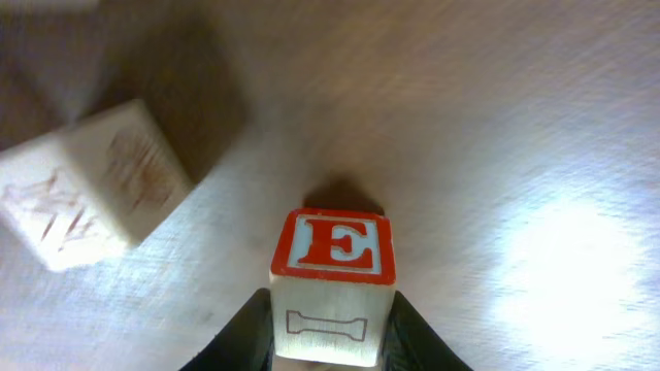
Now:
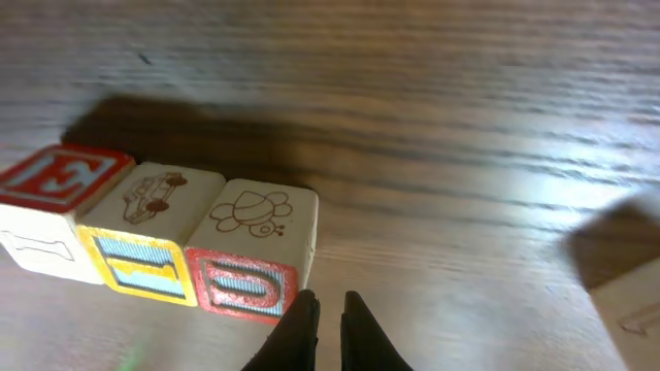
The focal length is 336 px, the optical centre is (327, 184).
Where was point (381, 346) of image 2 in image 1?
on the gripper
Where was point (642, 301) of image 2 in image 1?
out of view
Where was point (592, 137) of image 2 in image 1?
out of view
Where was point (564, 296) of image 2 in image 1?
out of view
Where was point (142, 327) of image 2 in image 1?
out of view
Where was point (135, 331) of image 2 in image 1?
out of view
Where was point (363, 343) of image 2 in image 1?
on the gripper
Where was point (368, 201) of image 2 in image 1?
out of view
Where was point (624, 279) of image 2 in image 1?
out of view
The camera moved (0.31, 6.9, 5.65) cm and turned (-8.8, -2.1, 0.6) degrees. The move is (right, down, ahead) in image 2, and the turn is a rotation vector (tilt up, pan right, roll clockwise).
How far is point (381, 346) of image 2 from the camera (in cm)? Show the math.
In image 1: it moves with the camera, so can't triangulate
Depth by eye ≈ 6.2 cm
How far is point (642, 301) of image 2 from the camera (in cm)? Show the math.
In image 1: out of view, so can't triangulate
Depth by eye ≈ 9.8 cm
